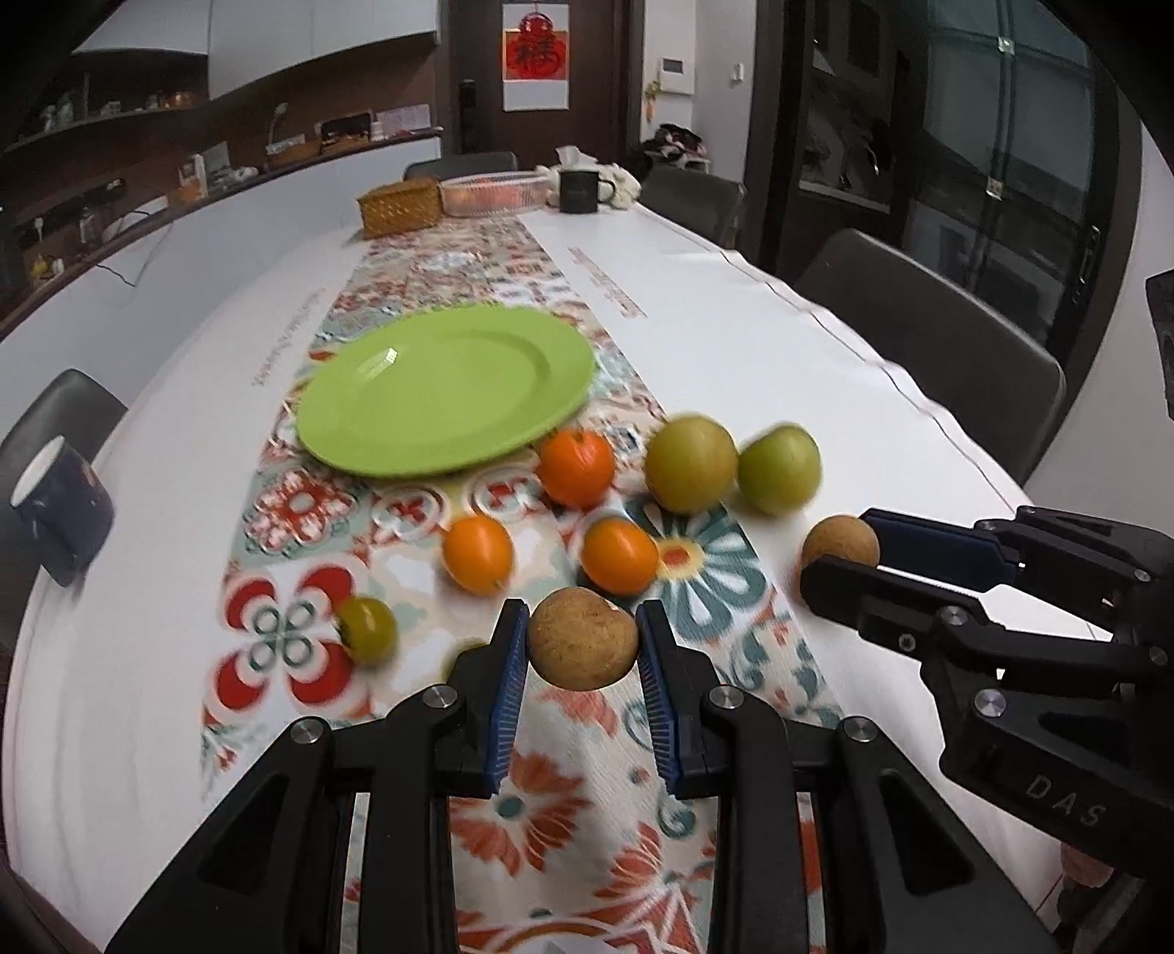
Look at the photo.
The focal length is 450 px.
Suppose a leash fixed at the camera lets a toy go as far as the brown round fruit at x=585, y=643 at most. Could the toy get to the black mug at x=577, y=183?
no
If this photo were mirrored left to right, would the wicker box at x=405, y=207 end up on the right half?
yes
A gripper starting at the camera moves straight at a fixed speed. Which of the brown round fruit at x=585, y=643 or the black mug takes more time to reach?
the black mug
